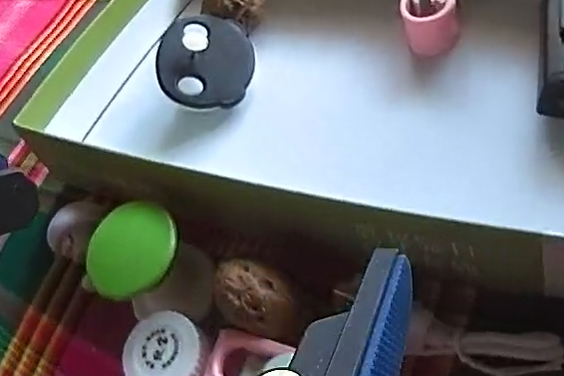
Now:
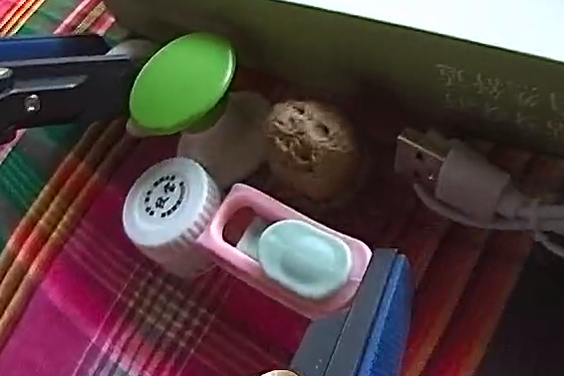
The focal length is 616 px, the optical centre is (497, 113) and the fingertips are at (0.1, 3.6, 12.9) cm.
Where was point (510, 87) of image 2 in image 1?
[417, 239]
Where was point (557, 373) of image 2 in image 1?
out of view
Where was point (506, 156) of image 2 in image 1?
[424, 289]
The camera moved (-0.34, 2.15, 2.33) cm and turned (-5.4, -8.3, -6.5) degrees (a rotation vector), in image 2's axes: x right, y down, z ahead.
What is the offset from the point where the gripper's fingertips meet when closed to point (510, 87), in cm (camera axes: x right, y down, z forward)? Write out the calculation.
Match in image 1: (417, 239)
Lens distortion: small
Without the rotation = (417, 239) rotated by (5.4, 8.3, 6.5) degrees = (497, 174)
Disparity in y = 174 - 87 = 87 px
Pixels from centre = 174 - 113 = 61 px
Depth = (focal length * move down - pixels from centre * move ahead) / disparity = (616 * 2.15 - 61 * 2.33) / 87 = (1324.4 - 142.13) / 87 = 1182.27 / 87 = 13.6 cm
Right of the camera = (x - centre x) * depth / focal length = (510 - 497) * 13.6 / 616 = 0.3 cm
Down from the camera = (y - centre y) * depth / focal length = (87 - 113) * 13.6 / 616 = -0.6 cm
From the fingertips = (right, down, depth) - fingertips = (0.3, -0.6, 13.6) - (0.1, 3.6, 12.9) = (0.2, -4.2, 0.7) cm
Between the fingers? no
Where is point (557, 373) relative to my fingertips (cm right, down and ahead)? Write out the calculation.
Match in image 1: out of view, so can't triangulate
Depth by eye ~ 11.9 cm
Right of the camera ~ 1.2 cm
Down from the camera ~ 5.4 cm
From the fingertips = (right, down, depth) - fingertips = (1.2, 5.4, 11.9) - (0.1, 3.6, 12.9) = (1.1, 1.8, -1.0) cm
Between the fingers? maybe
